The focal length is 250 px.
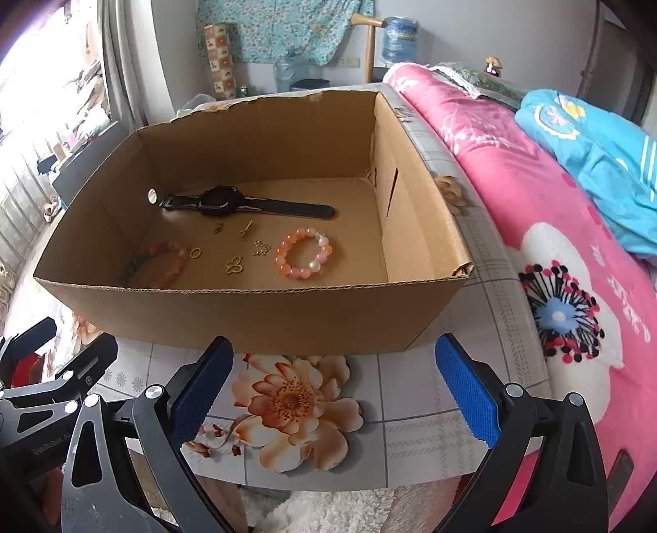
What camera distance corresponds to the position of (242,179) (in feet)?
0.931

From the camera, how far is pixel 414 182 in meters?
0.134

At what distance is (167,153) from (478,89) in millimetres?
719

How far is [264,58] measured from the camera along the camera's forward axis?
137.2cm

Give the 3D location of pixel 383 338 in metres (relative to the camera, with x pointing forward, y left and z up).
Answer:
(0.141, -0.028, -0.040)

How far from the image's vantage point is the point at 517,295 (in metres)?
0.179

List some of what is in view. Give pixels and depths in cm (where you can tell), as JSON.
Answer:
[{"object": "big water bottle", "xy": [396, 37]}, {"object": "pink floral quilt", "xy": [546, 229], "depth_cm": 20.8}, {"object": "crumpled blue blanket", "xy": [595, 148]}]

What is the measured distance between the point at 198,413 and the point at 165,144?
0.301 m

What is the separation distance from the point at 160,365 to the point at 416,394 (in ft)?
0.684

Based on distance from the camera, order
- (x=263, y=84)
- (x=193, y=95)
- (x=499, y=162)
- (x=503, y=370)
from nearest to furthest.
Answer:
1. (x=503, y=370)
2. (x=499, y=162)
3. (x=193, y=95)
4. (x=263, y=84)

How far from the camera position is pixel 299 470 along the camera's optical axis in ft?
0.426

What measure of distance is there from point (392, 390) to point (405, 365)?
0.021 meters

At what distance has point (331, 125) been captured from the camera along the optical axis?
0.774 feet

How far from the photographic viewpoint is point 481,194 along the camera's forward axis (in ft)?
0.910

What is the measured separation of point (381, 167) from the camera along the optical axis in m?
0.226

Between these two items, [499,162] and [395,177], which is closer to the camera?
[395,177]

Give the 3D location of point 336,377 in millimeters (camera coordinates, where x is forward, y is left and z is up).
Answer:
(169, 0, -78)

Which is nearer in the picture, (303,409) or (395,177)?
(303,409)
